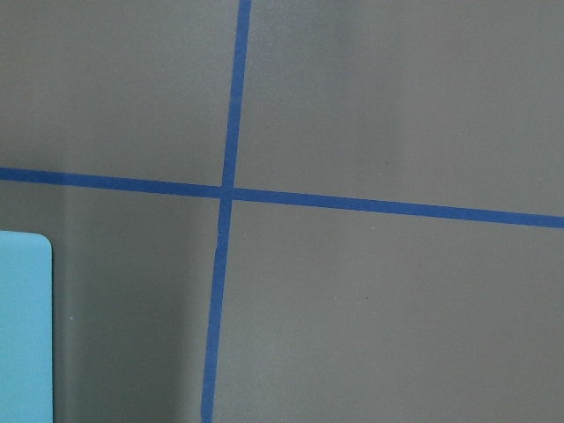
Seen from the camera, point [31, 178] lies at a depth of 13 in.
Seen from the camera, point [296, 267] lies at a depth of 14 in.
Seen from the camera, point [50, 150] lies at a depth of 13 in.
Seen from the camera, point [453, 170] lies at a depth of 14 in.
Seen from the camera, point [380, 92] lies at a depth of 14 in.
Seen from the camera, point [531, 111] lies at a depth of 14 in.
